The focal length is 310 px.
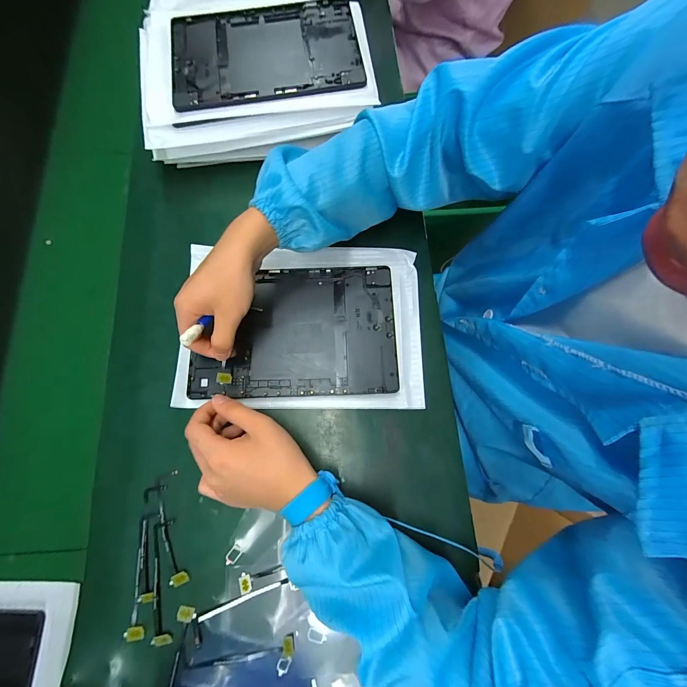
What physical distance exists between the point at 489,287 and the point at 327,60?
1.158 ft

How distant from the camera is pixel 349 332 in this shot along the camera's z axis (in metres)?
0.361

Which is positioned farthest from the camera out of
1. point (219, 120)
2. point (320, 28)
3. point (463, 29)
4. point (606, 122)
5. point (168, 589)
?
point (463, 29)

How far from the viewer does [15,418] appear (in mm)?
364

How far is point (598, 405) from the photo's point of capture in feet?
0.735

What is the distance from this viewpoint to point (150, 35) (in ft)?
1.334

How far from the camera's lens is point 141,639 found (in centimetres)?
28.5

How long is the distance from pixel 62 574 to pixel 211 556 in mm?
148

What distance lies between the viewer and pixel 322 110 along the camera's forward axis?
36.9 centimetres

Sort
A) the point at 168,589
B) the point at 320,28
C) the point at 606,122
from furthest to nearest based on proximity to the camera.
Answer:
the point at 320,28 > the point at 168,589 > the point at 606,122

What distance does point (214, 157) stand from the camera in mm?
398

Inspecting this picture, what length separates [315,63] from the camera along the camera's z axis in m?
0.387

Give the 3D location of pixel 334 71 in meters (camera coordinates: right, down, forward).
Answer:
(-0.012, -0.338, 0.381)

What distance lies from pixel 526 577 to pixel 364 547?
0.443ft

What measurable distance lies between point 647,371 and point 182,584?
420 millimetres

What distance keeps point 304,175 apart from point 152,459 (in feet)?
1.080

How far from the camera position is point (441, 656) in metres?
0.220

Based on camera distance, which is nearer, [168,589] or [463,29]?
[168,589]

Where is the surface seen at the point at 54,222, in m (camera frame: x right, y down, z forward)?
(-0.386, -0.162, 0.410)

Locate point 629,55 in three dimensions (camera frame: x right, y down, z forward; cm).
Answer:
(17.7, -17.8, 19.0)

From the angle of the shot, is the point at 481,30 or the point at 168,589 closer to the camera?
the point at 168,589

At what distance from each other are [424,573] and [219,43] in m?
0.639

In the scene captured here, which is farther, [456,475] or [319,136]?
[319,136]
